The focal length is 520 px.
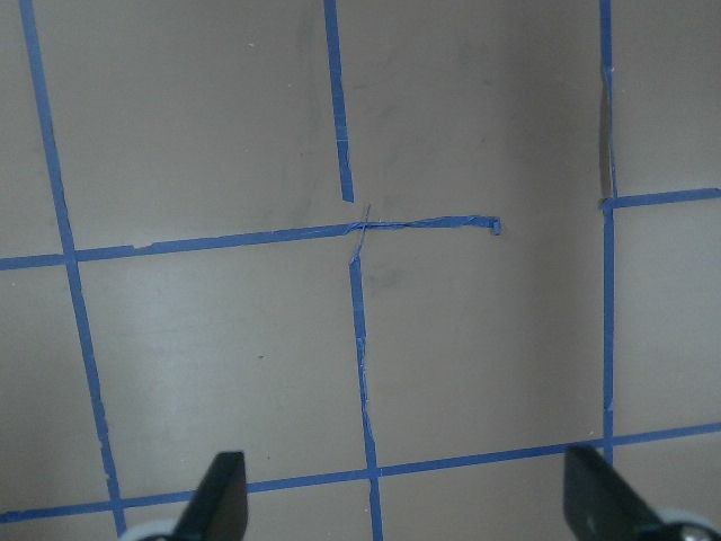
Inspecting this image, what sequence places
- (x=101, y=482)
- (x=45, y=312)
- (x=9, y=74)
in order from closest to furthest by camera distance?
(x=9, y=74) → (x=45, y=312) → (x=101, y=482)

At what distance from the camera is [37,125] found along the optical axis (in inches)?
16.90

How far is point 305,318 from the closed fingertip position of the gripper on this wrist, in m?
0.322

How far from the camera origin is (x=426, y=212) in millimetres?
466

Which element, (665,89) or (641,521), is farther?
(665,89)

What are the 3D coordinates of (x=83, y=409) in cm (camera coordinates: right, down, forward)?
(-25.4, 12.5, 47.6)

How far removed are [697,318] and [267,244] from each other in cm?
41.7

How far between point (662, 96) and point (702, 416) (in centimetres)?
31.7

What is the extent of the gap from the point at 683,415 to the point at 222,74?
54.3 cm

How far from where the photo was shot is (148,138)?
0.437 metres

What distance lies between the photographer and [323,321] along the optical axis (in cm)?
47.8

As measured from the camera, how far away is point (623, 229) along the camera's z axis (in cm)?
48.3

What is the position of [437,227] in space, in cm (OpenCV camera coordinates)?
(6.8, -4.1, 47.0)

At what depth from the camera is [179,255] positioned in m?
0.457

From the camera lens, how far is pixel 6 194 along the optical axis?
0.437 meters

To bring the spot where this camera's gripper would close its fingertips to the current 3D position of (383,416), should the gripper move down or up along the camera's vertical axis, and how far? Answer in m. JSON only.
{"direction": "down", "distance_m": 0.080}

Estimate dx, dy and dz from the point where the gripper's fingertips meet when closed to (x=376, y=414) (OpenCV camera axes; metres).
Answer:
(0.002, 0.077, 0.338)

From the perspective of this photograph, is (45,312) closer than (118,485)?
Yes

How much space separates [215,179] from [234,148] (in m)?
0.032

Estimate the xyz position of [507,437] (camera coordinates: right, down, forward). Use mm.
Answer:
(143, 162, 513)

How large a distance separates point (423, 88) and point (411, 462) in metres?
0.349

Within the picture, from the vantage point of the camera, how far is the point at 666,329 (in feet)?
1.657

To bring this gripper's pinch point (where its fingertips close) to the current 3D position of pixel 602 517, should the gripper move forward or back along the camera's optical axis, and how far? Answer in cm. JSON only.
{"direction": "back", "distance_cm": 3.8}

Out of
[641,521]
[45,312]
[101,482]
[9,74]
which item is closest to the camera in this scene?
[641,521]

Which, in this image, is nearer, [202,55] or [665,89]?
[202,55]

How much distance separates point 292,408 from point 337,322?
93 millimetres

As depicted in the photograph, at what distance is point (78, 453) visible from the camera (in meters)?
0.484
